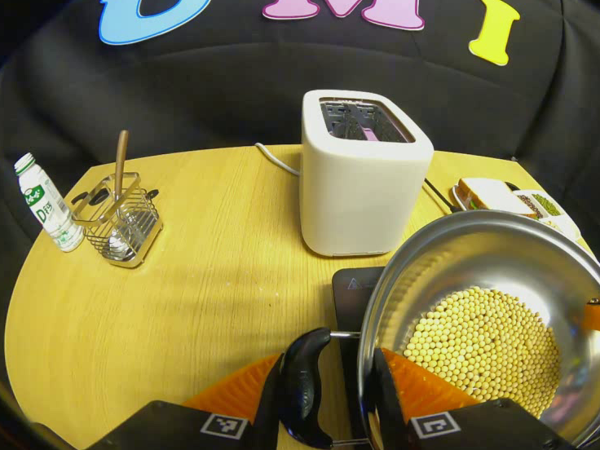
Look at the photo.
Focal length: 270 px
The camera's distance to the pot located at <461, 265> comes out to 195 millimeters.
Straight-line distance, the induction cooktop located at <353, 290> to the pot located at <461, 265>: 98 millimeters.
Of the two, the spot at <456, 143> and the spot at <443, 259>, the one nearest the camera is the spot at <443, 259>.
